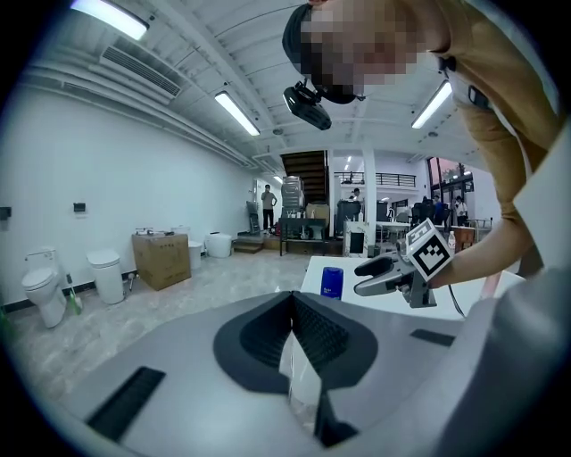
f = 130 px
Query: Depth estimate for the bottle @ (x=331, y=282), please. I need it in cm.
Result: 30.6 centimeters
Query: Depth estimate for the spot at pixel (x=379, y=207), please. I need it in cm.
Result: 284.7 centimeters
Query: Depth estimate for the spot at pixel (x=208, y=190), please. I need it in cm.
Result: 272.4 centimeters
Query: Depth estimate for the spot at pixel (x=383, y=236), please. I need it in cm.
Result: 298.9 centimeters
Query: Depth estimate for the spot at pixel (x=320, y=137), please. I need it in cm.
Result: 284.9 centimeters
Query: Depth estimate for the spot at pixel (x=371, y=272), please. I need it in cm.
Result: 29.1 centimeters
